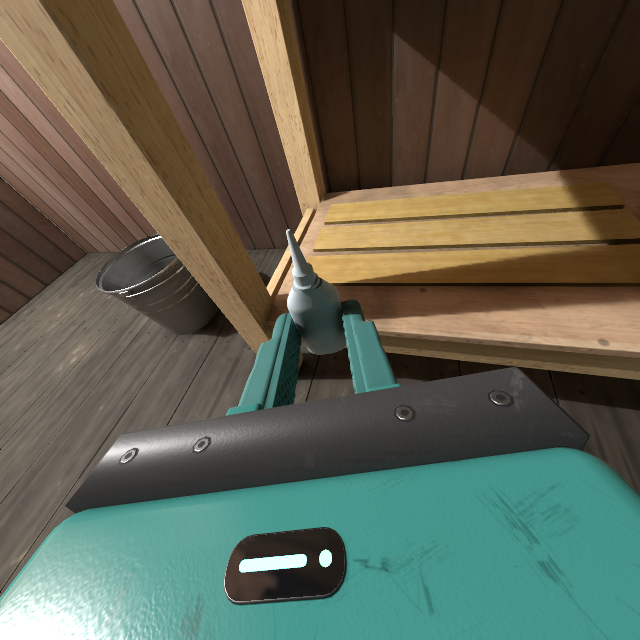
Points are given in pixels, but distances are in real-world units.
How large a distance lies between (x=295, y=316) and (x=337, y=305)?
0.078 feet

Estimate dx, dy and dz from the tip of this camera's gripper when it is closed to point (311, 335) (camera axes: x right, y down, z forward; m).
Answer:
(-0.005, 0.009, -0.006)

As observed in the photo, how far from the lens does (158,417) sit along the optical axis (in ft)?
2.271

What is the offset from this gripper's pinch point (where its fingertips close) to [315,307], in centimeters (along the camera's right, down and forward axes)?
(-0.3, -0.7, -2.5)

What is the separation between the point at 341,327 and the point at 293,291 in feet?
0.127

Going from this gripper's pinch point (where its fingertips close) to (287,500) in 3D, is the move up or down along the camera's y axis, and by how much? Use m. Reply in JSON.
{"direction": "down", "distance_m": 0.033}

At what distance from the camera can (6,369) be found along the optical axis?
0.972 m

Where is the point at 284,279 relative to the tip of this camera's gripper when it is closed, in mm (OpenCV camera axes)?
(-81, -92, 407)

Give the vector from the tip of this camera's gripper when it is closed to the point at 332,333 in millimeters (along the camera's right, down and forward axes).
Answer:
(7, 8, -6)

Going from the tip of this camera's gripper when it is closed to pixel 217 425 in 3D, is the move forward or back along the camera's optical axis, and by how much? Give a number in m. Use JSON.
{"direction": "back", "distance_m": 0.086}

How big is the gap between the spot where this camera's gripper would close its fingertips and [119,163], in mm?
302

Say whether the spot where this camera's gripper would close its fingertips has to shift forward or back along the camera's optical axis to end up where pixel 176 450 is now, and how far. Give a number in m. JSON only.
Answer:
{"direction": "back", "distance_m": 0.090}

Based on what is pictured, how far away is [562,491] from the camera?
38 millimetres

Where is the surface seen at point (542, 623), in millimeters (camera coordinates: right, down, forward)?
(25, 35, 28)

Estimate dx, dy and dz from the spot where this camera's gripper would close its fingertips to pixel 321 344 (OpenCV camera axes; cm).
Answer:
(0.1, 1.5, 0.1)

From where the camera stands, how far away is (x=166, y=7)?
0.575m

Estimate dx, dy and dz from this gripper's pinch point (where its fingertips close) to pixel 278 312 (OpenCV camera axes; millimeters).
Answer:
(-84, -15, 346)

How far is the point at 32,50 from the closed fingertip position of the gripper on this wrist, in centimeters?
33.1

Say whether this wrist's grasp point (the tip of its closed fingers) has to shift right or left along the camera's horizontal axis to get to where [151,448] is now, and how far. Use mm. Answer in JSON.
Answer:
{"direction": "left", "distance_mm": 45}

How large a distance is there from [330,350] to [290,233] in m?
0.083
